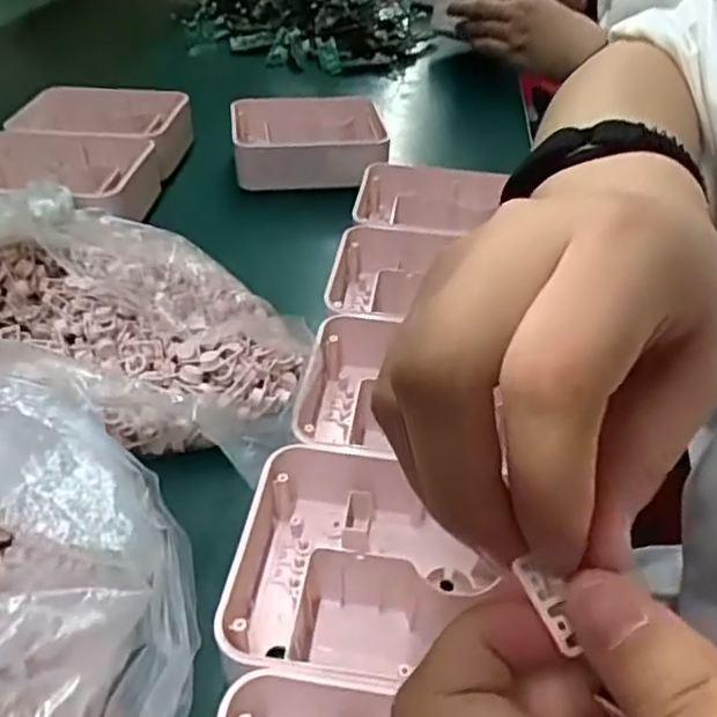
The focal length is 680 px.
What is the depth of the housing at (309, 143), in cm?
58.3
